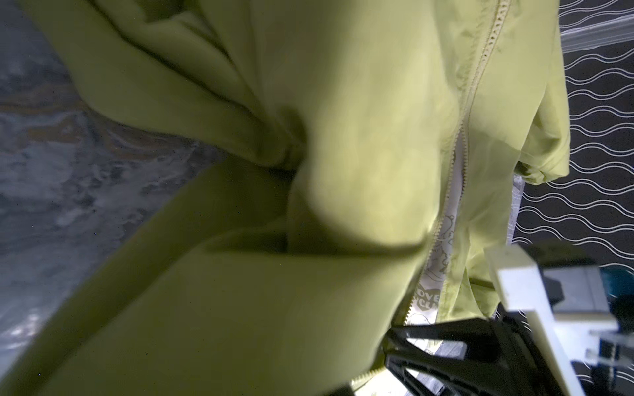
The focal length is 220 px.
**Question:** the depth at the surface at (474, 258) in metres? Return JSON.
**Answer:** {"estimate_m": 0.300}

**Question:** the depth at the surface at (100, 16) in metres? Return JSON.
**Answer:** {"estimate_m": 0.073}

**Question:** the depth at the surface at (60, 252) in metres? Return JSON.
**Answer:** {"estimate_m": 0.078}

**Question:** the depth at the surface at (49, 275) in metres? Return JSON.
**Answer:** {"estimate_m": 0.078}

**Question:** the depth at the surface at (498, 119) in metres? Return JSON.
**Answer:** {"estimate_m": 0.244}

**Question:** the depth at the surface at (574, 227) in metres? Return JSON.
**Answer:** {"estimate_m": 0.543}

**Question:** What's the z-distance of the surface at (118, 52) from the camera in metres? Return JSON.
**Answer:** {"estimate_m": 0.075}

